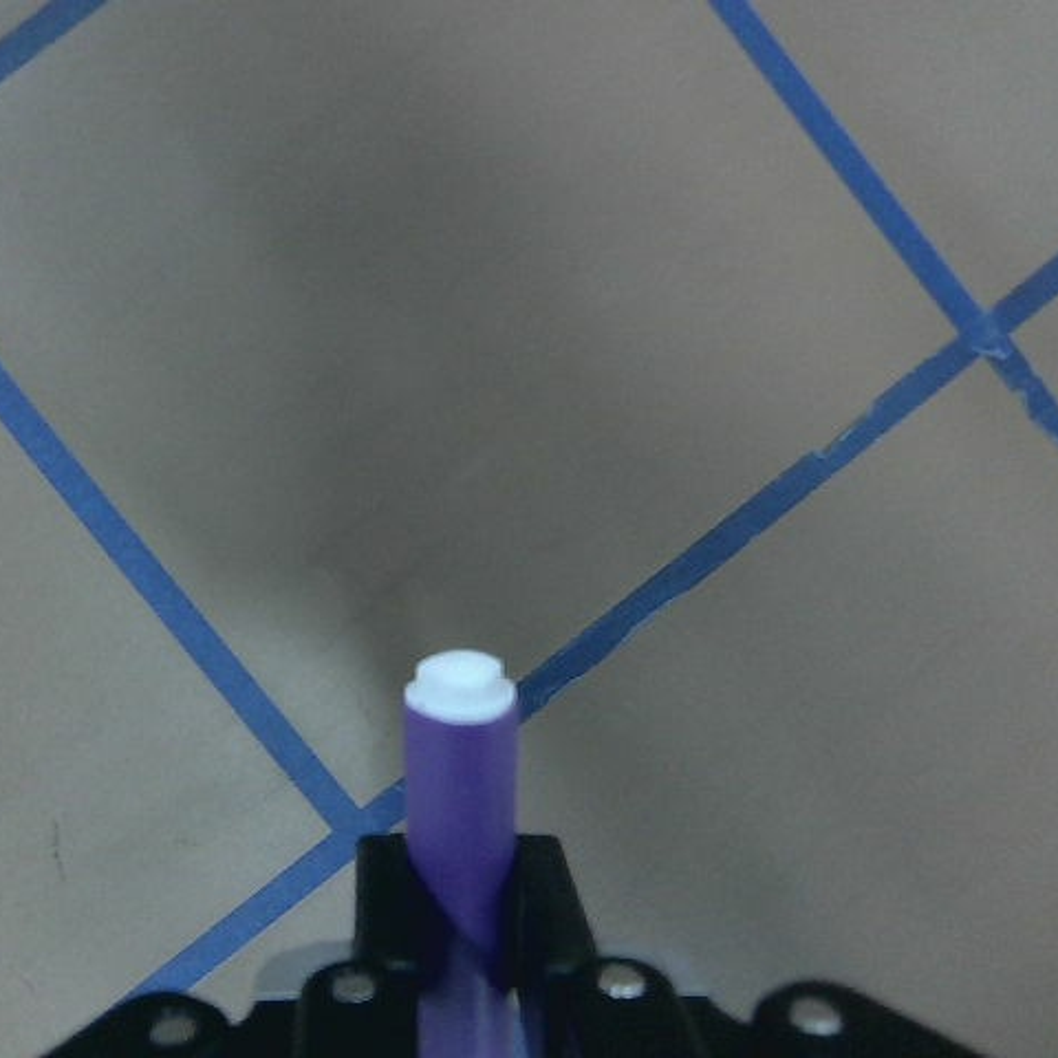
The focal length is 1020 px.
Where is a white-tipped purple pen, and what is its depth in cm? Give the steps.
Position in the image: (463, 721)
Edges: (411, 854), (512, 854)
Size in pixels = 512 - 411 = 101 px
Real size ~ 1.5 cm
Depth = focal length * real size / size in pixels = 1020 * 1.5 / 101 = 15.1 cm
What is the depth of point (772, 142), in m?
0.305
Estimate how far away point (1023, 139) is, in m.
0.308
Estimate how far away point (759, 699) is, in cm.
30.4
